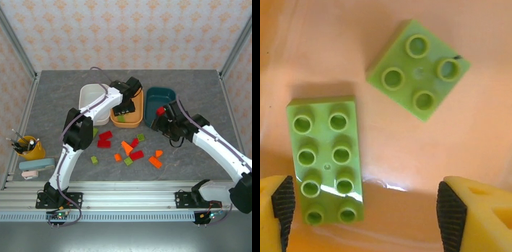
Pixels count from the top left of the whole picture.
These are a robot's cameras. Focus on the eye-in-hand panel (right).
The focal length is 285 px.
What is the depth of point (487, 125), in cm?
14.2
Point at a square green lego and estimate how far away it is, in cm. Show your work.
Position in the image: (418, 75)
Opposite edges: (386, 46), (447, 94)
Apparent size = sqrt((447 - 386)**2 + (94 - 46)**2) = 78 px
Real size ~ 3.2 cm
Depth = focal length * real size / apparent size = 285 * 3.2 / 78 = 11.7 cm
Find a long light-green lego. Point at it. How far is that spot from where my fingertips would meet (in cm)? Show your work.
Where the fingertips would meet: at (365, 189), depth ~ 9.4 cm
Long light-green lego: at (326, 160), depth ~ 13.3 cm
Forward = object depth - fingertip depth = 13.3 - 9.4 = 3.9 cm
Right of the fingertips ~ -1.8 cm
Down from the fingertips ~ 0.1 cm
Distance = sqrt(forward**2 + right**2 + down**2) = sqrt(3.9**2 + (-1.8)**2 + 0.1**2) = 4.3 cm
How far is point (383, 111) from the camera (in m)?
0.14
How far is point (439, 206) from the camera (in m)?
0.09
